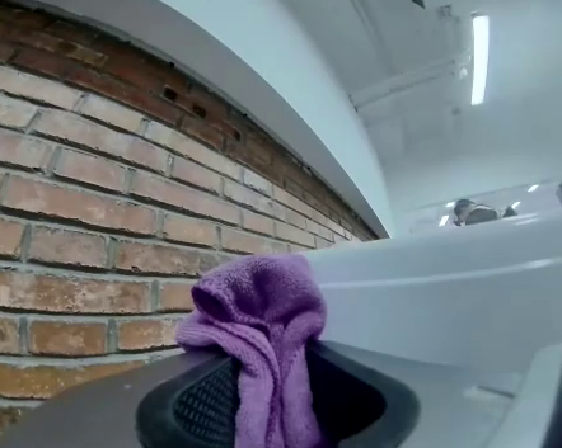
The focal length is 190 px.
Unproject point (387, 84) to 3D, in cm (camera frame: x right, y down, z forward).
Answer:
(107.2, -143.4, 163.2)

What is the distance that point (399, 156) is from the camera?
2.944 metres

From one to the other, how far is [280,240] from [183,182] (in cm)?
30.2

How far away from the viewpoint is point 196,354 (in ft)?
0.243

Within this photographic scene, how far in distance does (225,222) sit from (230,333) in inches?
13.16

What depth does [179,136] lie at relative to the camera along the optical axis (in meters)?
0.350

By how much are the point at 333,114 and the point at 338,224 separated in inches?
21.66

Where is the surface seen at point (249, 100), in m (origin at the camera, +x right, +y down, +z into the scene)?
(-0.075, -0.315, 0.450)

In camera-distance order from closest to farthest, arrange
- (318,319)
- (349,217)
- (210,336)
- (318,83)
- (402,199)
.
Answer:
(210,336) < (318,319) < (318,83) < (349,217) < (402,199)

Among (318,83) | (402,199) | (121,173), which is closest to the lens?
(121,173)

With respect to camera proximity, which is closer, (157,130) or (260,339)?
(260,339)

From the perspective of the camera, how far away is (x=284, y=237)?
0.560 m

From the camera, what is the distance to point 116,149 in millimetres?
245

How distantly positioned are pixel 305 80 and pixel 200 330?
853 millimetres

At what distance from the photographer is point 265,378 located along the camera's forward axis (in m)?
0.077

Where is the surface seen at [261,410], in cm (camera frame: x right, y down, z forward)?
(-0.8, 8.9, 6.7)

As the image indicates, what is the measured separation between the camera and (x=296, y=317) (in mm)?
98

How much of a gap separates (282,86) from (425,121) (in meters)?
2.953

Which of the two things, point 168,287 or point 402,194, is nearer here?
point 168,287

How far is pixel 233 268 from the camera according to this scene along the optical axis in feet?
0.318

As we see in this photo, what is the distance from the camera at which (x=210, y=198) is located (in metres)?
0.381

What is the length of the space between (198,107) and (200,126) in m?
0.058

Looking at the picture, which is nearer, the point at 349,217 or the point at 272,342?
the point at 272,342
